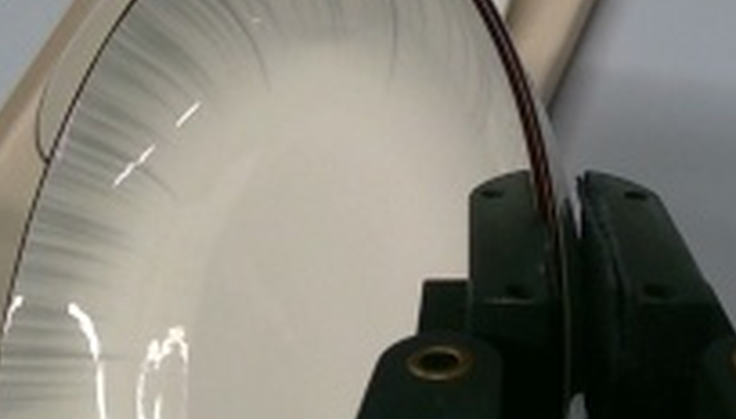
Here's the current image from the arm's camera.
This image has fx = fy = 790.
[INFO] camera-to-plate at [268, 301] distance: 0.200 m
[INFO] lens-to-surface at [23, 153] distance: 0.482 m
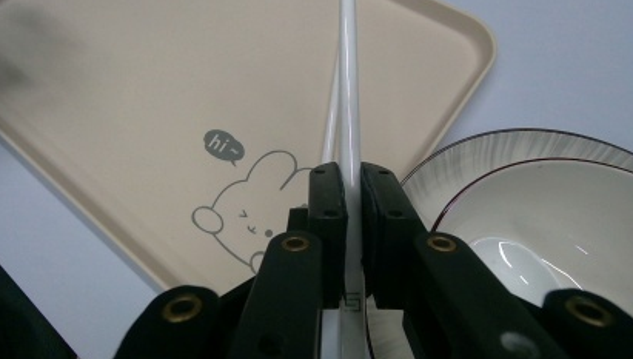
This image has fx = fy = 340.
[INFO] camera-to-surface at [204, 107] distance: 0.236 m
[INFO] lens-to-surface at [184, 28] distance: 0.267 m
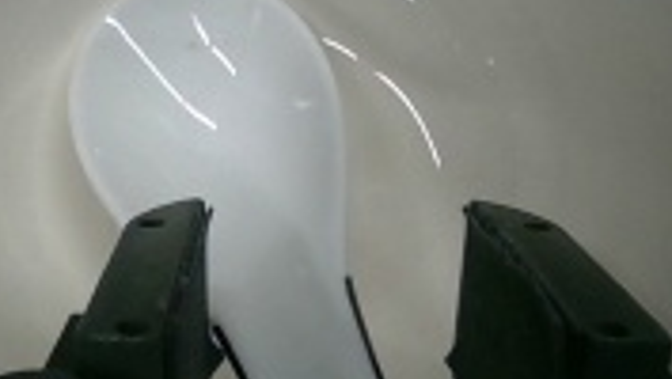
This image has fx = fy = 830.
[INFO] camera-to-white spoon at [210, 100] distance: 0.147 m
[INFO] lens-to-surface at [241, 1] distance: 0.148 m
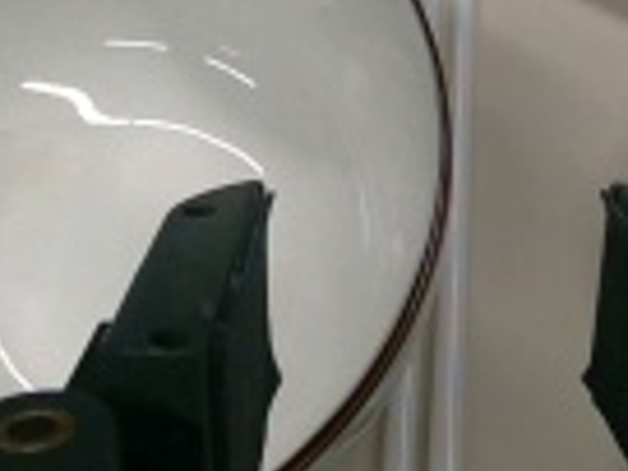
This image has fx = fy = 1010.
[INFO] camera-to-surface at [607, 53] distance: 0.197 m
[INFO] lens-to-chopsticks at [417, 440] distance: 0.178 m
